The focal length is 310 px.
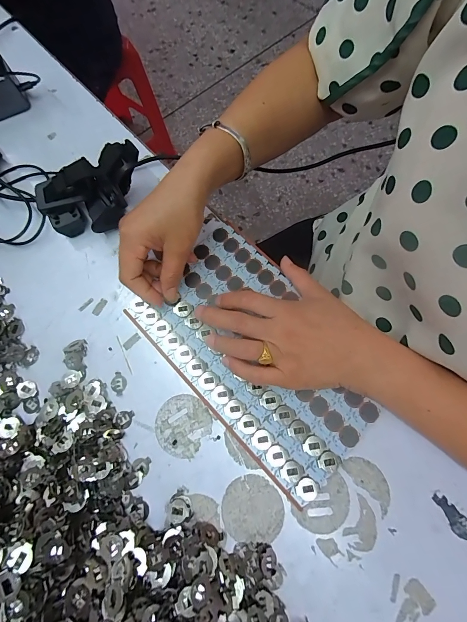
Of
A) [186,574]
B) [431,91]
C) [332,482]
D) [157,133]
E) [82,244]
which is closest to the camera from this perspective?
[431,91]

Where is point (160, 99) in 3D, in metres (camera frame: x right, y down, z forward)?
(-0.349, -1.005, 1.341)

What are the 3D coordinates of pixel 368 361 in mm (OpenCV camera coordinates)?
(113, 40, 273)

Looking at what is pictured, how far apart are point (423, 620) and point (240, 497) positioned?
0.544 ft

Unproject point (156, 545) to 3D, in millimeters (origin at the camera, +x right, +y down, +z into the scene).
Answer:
(-65, 192, 272)

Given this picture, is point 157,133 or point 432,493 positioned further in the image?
point 157,133

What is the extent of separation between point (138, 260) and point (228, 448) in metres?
0.196

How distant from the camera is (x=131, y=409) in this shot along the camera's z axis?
30.9cm

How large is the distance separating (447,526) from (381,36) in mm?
415

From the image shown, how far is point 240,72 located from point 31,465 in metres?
1.712

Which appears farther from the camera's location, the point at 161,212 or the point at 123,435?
the point at 123,435

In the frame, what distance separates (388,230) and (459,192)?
58 mm

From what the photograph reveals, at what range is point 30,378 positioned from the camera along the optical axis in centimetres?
31.2

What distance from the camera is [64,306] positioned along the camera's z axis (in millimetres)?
333

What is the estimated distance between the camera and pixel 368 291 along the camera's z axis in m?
0.311

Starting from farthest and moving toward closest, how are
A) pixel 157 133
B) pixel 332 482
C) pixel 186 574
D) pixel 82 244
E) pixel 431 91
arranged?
pixel 157 133 → pixel 82 244 → pixel 332 482 → pixel 186 574 → pixel 431 91

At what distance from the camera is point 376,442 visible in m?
0.308

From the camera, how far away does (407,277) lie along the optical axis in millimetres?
249

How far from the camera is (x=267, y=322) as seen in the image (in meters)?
0.292

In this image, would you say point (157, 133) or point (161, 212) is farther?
point (157, 133)

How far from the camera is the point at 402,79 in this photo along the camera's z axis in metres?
0.249

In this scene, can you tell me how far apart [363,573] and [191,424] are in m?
0.187

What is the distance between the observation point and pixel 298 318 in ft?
0.950
